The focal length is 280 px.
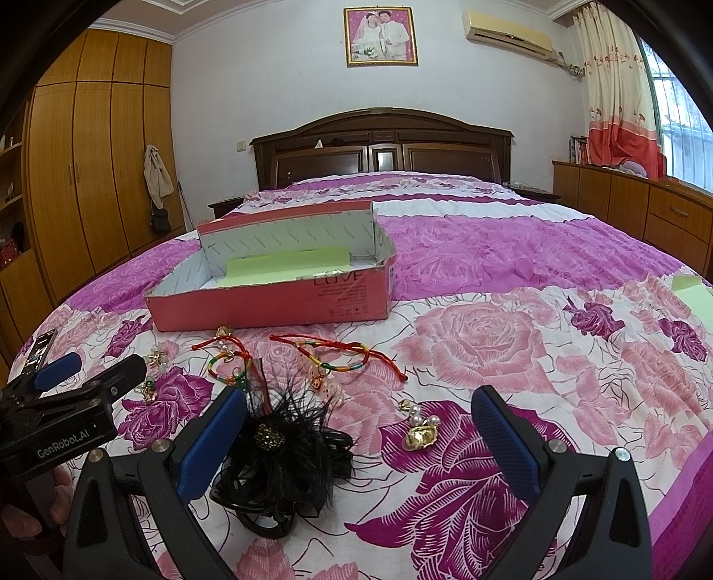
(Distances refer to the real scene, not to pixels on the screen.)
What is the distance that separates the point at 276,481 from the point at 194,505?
0.205 ft

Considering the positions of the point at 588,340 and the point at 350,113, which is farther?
the point at 350,113

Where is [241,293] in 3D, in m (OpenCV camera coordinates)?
(-0.105, -0.015, 0.232)

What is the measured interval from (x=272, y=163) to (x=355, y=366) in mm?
2107

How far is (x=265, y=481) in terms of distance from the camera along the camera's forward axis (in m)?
0.10

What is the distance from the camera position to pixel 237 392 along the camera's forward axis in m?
0.10

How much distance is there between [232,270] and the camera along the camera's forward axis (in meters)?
0.39

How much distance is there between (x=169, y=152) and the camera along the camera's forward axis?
174.1 centimetres

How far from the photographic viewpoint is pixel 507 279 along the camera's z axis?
0.976 ft

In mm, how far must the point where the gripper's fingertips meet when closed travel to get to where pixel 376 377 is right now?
59

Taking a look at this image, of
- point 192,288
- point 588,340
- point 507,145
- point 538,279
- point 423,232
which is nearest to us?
point 588,340

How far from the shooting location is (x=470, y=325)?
22.2cm

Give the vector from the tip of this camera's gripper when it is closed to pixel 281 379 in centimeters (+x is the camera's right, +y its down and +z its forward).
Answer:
(-5.7, 1.5, 6.4)

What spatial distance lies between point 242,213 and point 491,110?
200.7cm

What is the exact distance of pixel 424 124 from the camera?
1.66 metres

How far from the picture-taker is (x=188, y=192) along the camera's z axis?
201.6 cm

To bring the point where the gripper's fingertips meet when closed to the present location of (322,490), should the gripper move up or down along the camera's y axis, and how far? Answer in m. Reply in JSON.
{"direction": "down", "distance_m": 0.040}

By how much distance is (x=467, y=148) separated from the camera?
5.485 feet

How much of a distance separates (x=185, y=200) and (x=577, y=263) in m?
2.78

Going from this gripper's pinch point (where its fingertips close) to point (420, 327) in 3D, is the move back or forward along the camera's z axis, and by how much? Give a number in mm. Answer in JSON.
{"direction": "forward", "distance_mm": 101}

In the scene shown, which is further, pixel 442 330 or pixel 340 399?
pixel 442 330

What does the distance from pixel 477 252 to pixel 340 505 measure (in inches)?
14.15

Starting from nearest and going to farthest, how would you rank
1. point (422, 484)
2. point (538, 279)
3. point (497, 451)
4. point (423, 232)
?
point (497, 451)
point (422, 484)
point (538, 279)
point (423, 232)

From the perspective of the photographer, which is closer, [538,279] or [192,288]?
[538,279]

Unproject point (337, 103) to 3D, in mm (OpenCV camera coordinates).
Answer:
(-155, -1568, 1646)

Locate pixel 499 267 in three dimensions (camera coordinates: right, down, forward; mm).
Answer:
(186, -56, 321)

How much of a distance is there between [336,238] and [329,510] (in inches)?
13.09
